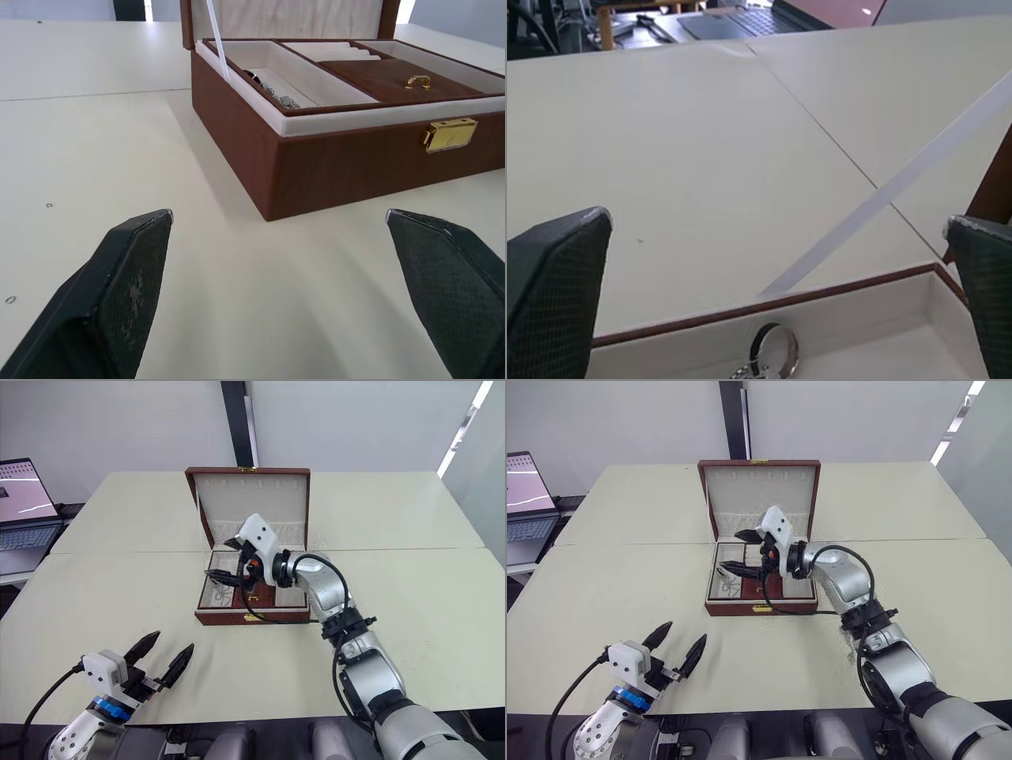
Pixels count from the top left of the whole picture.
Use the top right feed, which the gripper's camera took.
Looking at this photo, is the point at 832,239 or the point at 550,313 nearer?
the point at 550,313

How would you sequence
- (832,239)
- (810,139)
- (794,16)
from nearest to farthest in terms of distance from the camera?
1. (832,239)
2. (810,139)
3. (794,16)

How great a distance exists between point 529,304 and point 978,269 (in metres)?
0.076

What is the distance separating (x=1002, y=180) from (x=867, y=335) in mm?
87

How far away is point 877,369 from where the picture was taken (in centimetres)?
21.8

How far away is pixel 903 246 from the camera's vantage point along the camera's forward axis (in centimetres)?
30.2

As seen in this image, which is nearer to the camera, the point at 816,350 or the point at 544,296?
the point at 544,296

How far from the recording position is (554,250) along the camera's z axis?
72mm

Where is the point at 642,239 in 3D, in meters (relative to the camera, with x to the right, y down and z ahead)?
(-0.071, 0.030, 0.297)

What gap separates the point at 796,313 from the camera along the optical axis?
20.3 centimetres

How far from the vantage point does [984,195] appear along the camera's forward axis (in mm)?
203

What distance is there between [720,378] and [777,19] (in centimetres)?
101.7

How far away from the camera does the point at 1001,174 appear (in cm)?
19.6

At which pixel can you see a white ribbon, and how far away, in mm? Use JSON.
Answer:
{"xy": [947, 138], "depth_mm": 171}

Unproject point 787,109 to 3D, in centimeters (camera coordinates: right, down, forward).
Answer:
(2.5, -7.3, 45.7)

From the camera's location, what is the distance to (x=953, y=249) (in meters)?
0.102

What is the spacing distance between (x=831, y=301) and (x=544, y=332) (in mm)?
154

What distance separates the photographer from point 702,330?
19.4 cm
